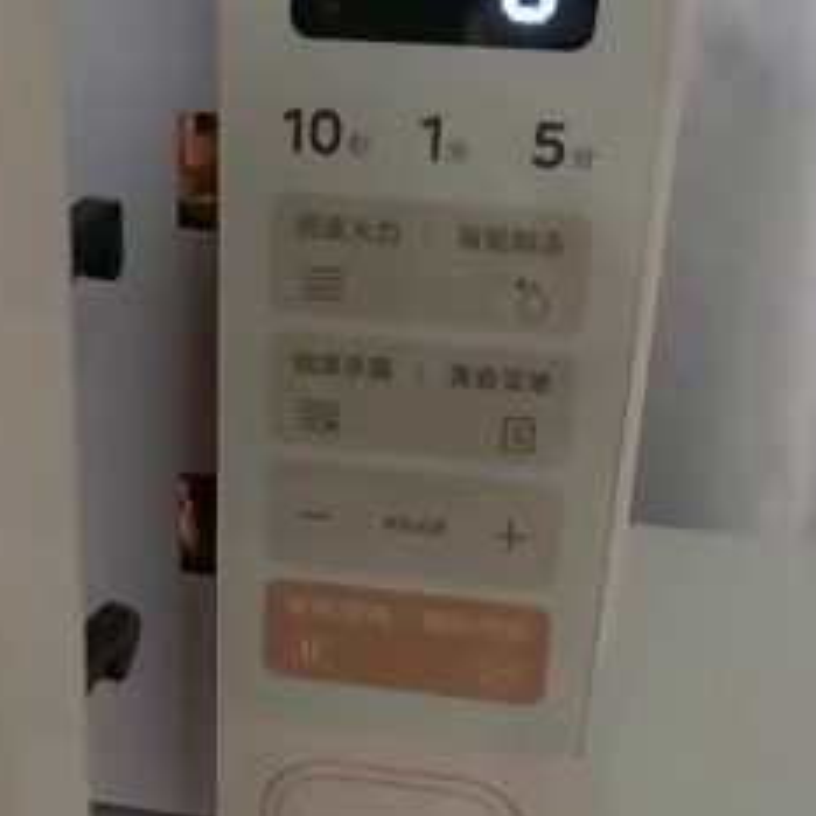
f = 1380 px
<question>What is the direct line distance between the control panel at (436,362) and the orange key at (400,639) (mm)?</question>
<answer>60 mm</answer>
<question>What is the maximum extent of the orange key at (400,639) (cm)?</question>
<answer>5.8 cm</answer>
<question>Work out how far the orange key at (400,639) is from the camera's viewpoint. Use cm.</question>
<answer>28.5 cm</answer>
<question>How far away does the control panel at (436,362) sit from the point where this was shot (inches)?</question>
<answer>10.3 in</answer>
